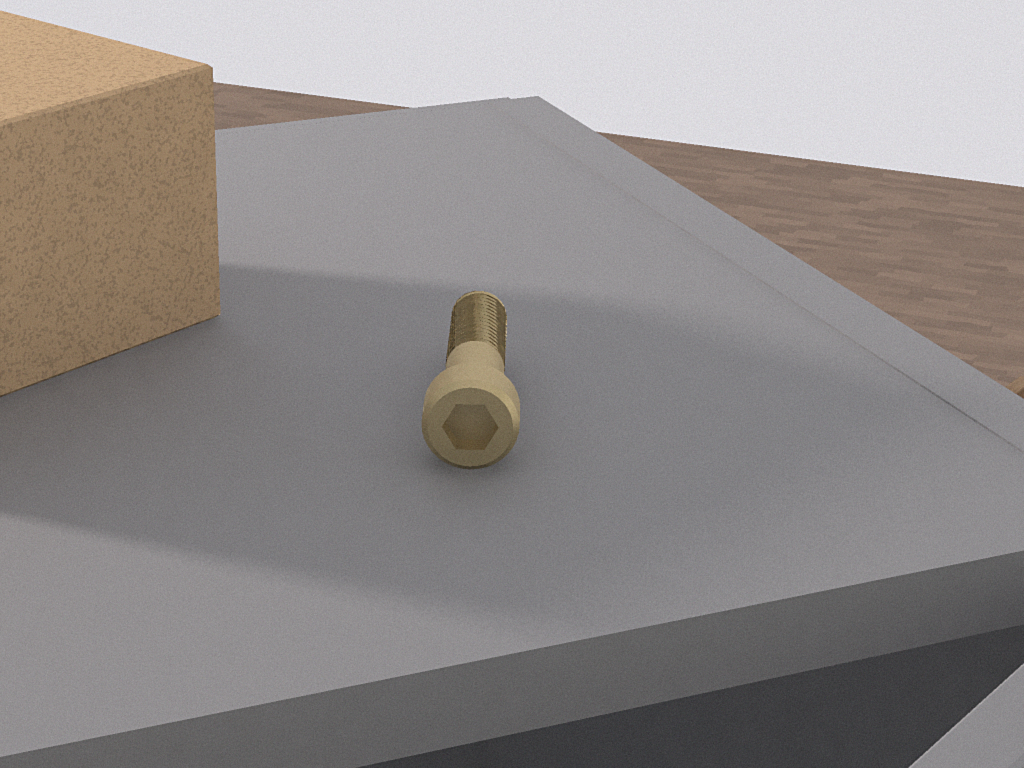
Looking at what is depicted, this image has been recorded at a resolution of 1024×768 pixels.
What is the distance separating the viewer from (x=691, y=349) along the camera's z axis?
558 mm

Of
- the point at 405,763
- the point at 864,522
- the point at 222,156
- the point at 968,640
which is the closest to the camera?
the point at 864,522

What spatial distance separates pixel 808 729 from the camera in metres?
0.608

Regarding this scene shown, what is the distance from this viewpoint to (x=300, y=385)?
537 mm

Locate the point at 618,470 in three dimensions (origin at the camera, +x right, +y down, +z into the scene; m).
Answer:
(0.020, 0.017, 0.500)

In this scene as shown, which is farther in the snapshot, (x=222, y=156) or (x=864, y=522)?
(x=222, y=156)

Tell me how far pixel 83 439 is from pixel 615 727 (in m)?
0.244

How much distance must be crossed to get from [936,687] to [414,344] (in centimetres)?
13.2

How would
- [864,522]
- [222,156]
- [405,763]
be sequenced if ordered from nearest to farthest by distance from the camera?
[864,522] < [222,156] < [405,763]

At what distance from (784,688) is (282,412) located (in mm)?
158

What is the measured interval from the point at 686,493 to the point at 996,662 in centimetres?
8.4

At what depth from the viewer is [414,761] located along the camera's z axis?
79.7cm

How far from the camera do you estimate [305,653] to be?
43.1cm

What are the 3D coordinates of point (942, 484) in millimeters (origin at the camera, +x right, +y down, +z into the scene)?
(82, 19, 496)

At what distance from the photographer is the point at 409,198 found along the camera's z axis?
0.650 meters

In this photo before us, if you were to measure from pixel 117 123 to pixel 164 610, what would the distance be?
5.11 inches

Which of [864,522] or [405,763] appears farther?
[405,763]

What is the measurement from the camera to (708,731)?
25.88 inches

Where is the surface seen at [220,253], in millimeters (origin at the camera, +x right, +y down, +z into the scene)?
(-68, -30, 611)

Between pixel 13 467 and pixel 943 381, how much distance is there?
0.190m

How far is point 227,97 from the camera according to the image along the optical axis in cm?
560.4

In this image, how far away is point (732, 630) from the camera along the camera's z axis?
44.9 cm

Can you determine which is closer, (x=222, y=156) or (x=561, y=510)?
(x=561, y=510)
